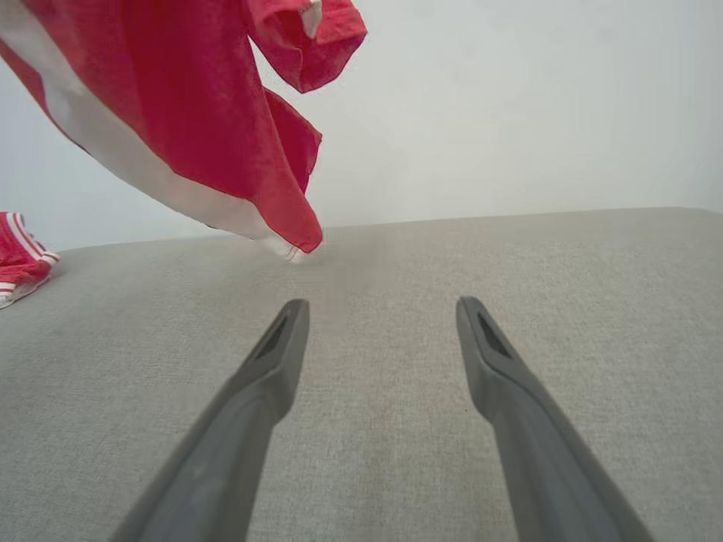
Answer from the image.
Q1. What distance separates the spot at 77,376 from the spot at 437,30 (centimeters)? Format: JSON
A1. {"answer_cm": 60.1}

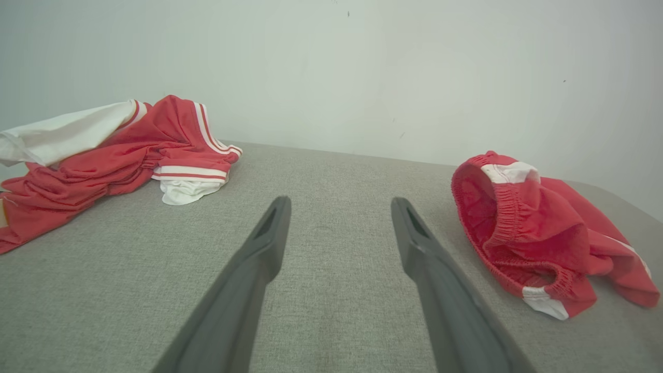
Q2. What distance separates the garment @ 109,156 from the spot at 196,194 (centimeters)? Format: JSON
A2. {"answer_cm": 10.8}

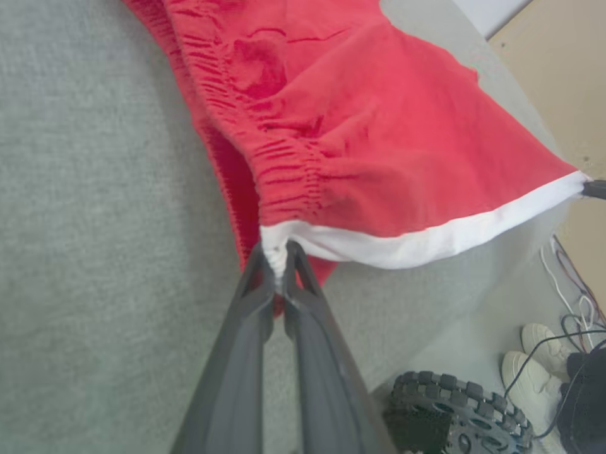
Q3. What distance separates the spot at 132,137 from the spot at 132,263 (centimeters)? Format: JSON
A3. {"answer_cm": 5.8}

